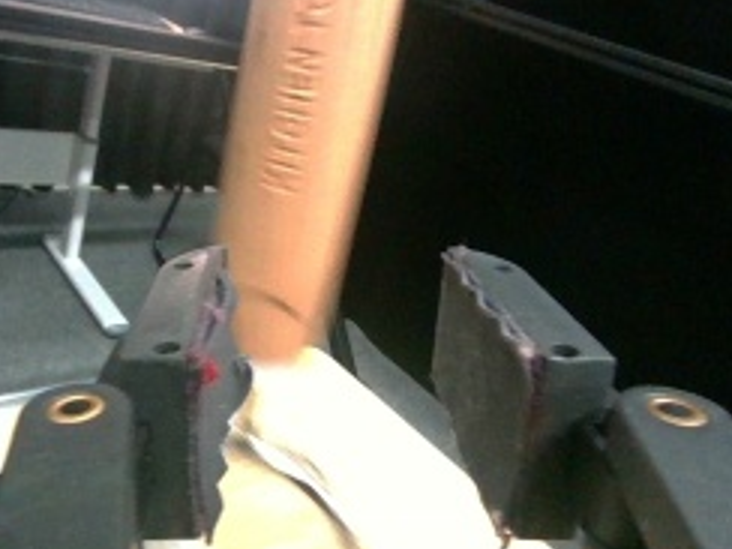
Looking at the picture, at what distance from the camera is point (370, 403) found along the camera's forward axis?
2.199 feet

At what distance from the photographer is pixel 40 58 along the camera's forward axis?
156.6cm

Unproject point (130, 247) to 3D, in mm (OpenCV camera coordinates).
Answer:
(-746, -86, 1983)

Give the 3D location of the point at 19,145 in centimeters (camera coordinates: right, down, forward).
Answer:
(-85.3, -31.9, 150.5)

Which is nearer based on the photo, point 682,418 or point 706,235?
point 682,418

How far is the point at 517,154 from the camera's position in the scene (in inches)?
48.56

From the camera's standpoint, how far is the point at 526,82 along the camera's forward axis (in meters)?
1.218

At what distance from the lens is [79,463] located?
0.191ft

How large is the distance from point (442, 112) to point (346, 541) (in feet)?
3.264

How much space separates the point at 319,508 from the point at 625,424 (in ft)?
1.560

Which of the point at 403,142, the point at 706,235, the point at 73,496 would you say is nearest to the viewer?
the point at 73,496

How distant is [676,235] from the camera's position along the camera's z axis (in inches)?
42.60

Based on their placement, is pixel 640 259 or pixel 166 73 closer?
pixel 640 259

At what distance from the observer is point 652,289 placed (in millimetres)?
1106

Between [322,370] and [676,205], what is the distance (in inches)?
26.92

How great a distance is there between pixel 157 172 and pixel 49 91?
2.013ft

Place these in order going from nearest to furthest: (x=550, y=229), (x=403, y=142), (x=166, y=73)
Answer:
(x=550, y=229) < (x=403, y=142) < (x=166, y=73)

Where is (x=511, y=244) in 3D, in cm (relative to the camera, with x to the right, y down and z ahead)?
(26.0, -5.4, 124.3)

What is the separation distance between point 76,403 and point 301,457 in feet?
1.677

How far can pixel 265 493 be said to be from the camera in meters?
0.505

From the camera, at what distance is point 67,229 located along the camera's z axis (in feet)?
5.678

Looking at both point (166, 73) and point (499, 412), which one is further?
point (166, 73)

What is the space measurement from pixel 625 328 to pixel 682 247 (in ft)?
0.506
